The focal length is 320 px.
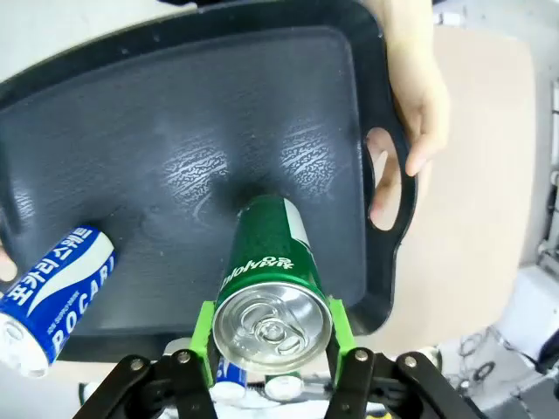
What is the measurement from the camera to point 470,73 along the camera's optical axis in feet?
1.263

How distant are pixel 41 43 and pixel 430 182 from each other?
96.9 centimetres

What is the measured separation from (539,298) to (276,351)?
201.3cm

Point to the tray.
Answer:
(174, 130)

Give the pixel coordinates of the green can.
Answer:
(270, 279)

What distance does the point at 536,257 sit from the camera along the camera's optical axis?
162.8 centimetres

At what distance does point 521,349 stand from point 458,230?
1767 mm

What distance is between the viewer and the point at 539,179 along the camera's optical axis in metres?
1.415

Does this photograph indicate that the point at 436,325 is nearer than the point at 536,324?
Yes

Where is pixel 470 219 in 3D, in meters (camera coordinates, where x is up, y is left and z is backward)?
(-0.004, -0.324, -0.475)

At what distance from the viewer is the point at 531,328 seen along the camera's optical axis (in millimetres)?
1402

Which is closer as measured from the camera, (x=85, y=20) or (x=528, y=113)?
(x=528, y=113)

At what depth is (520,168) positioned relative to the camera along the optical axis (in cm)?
44.8

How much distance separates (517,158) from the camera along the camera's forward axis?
44.1 cm

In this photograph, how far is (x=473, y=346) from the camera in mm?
1851

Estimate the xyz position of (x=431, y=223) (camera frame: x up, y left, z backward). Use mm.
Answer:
(-9, -242, -470)

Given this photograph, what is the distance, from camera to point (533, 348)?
53.16 inches

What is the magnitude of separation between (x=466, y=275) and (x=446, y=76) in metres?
0.357

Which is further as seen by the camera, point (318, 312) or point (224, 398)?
point (224, 398)
